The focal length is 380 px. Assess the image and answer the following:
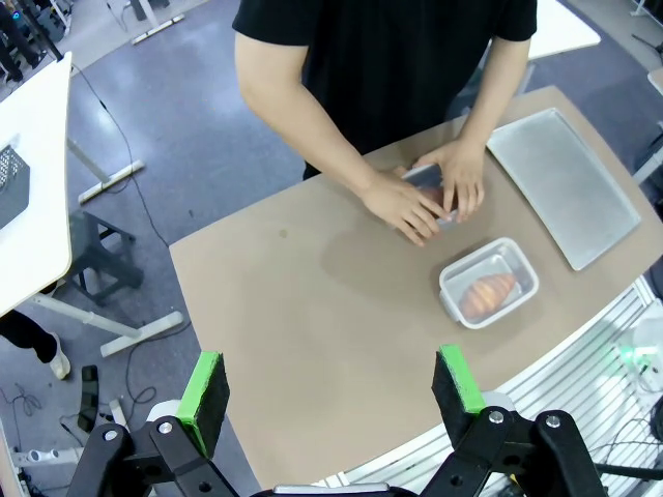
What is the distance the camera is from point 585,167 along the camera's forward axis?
83.0 cm

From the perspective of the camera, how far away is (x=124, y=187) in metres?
1.983

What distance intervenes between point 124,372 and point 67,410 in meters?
0.469

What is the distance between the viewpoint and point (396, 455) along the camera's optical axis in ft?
2.466

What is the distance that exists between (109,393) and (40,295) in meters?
0.843

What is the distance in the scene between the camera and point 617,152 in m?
1.851

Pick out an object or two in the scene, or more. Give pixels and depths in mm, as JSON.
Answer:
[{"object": "perforated metal tray", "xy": [561, 185], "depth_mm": 813}, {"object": "croissant-like bread", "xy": [486, 295], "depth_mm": 691}, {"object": "stool", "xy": [98, 252], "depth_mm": 1459}]

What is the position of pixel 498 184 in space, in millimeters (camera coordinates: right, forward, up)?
(400, 827, 165)

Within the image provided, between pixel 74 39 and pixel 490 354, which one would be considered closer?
pixel 490 354

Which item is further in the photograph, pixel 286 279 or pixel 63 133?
pixel 63 133

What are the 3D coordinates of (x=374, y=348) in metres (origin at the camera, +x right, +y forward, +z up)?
(0.084, 0.713, -0.183)

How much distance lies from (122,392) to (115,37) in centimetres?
306.8

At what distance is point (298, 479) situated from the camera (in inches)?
24.68

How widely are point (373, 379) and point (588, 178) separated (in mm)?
755

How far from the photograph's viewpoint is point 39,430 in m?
1.489

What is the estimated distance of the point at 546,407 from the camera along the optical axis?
754mm

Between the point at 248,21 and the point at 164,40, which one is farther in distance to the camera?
the point at 164,40

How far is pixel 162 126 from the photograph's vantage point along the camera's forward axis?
83.85 inches
